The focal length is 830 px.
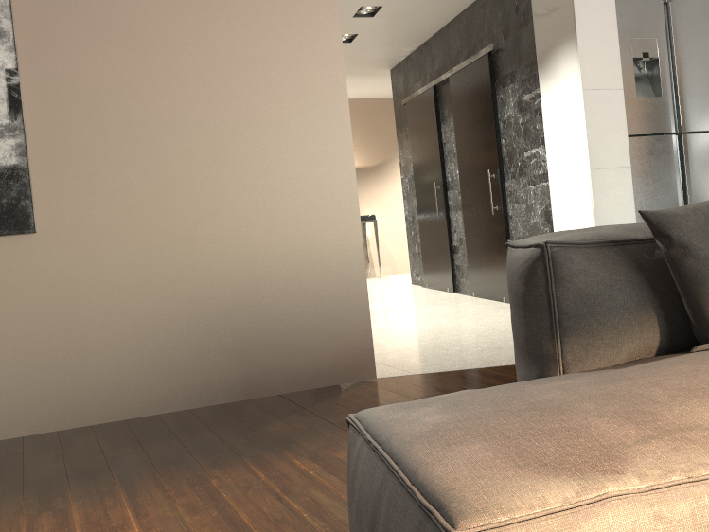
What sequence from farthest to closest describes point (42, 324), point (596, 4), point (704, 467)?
point (596, 4) → point (42, 324) → point (704, 467)

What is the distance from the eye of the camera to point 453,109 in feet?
24.4

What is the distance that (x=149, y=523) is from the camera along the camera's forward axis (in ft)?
8.03

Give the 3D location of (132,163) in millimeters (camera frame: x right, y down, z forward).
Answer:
(-972, -461, 3906)

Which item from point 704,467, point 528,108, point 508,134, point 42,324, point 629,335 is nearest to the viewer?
point 704,467

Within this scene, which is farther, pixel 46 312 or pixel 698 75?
pixel 698 75

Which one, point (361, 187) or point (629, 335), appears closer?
point (629, 335)

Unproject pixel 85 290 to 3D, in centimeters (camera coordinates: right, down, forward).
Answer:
(-115, 10, 389)

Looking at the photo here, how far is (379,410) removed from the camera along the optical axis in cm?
165

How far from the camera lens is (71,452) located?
3.43 metres

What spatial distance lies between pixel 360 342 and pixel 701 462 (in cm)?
306

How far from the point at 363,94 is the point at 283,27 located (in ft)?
24.3

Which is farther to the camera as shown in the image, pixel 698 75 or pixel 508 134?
pixel 508 134

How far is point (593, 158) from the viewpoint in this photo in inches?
201

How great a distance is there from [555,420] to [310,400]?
2.58 meters

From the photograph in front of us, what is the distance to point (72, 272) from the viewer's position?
153 inches

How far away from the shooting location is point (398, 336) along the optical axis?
5.50 m

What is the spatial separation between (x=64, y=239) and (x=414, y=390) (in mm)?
1647

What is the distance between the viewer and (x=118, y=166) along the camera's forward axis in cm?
390

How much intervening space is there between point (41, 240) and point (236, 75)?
1.11 metres

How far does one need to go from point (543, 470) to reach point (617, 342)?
76cm

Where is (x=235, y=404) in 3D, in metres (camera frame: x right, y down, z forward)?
(-0.53, 0.62, 3.95)

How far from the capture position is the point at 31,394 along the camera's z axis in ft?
12.7
